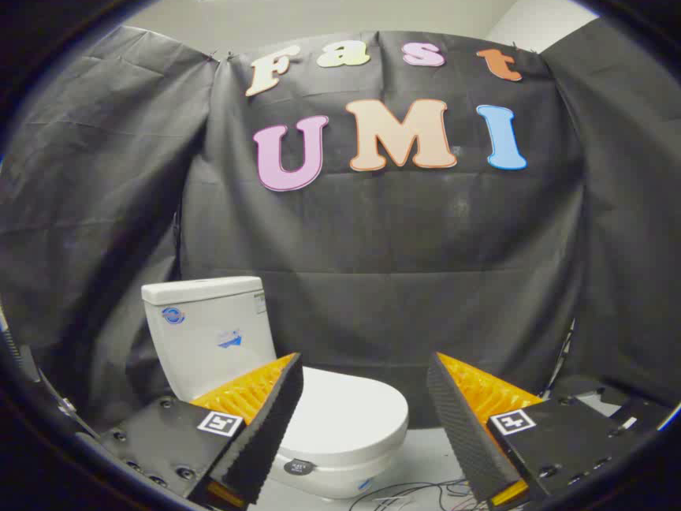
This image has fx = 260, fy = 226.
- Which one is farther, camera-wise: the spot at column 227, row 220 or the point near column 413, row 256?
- the spot at column 227, row 220
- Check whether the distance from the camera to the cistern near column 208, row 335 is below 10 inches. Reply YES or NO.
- NO
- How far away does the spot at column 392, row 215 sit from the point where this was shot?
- 31.0 inches
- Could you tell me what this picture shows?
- A gripper with two orange and black fingers is facing a white toilet set in front of black cloth curtains decorated with colourful letters spelling "Fast UMI".
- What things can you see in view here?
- I can see a white toilet, black curtains, colourful letters, some thin cables on the floor, and two gripper fingers with black-and-white markers beside them.
